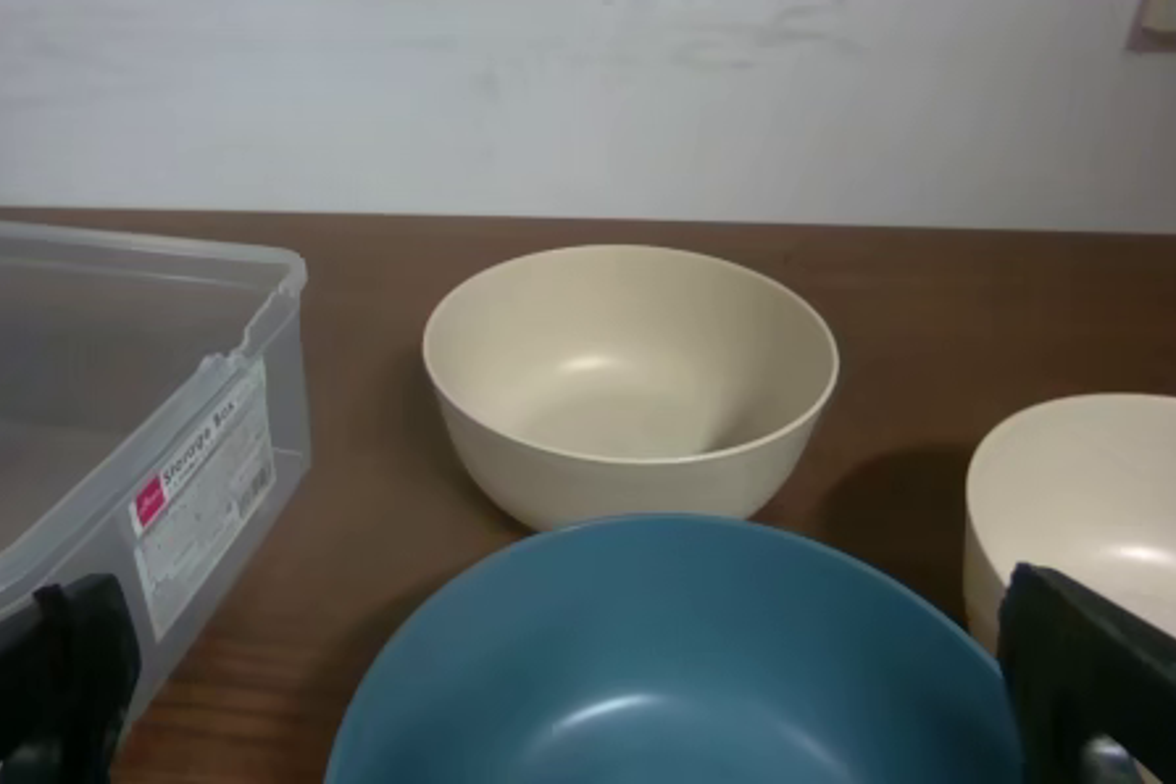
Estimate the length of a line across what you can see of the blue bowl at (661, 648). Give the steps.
True size ≈ 15.2 cm
Edge pixels: (385, 649), (980, 649)
Size in pixels = 980 − 385 = 595 px
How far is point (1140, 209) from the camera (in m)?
0.61
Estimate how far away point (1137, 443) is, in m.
0.31
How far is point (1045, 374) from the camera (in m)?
0.45
